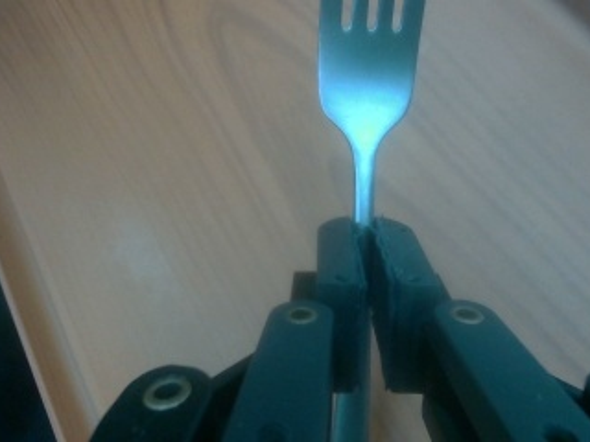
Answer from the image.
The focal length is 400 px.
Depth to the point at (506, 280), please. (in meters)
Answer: That's 0.139 m.
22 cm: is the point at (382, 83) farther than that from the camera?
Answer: No.
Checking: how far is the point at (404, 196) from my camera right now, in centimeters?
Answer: Somewhere near 15.7 cm.
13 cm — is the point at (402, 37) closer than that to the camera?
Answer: Yes.
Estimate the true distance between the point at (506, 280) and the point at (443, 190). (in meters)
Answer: Just about 0.041 m.
